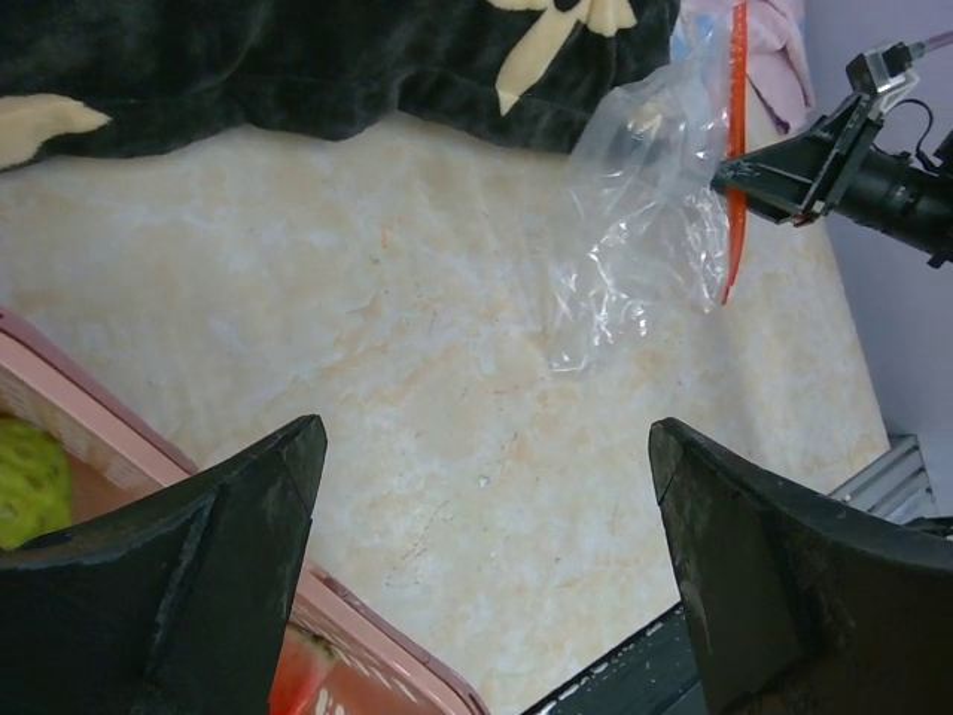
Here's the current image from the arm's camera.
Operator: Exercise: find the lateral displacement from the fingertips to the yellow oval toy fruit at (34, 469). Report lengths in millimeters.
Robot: Left by 186mm
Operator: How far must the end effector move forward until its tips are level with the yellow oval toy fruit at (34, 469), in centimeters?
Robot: 3.4cm
